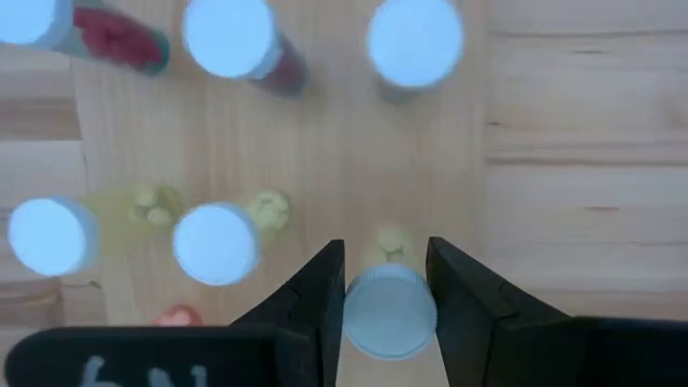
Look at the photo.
If the small bottle located at (x=238, y=44) were nudged toward the picture's centre line, which way would it travel, right or left? Right
Would tapping the round white cap located at (x=216, y=242) from the right move it closer to the middle of the image? No
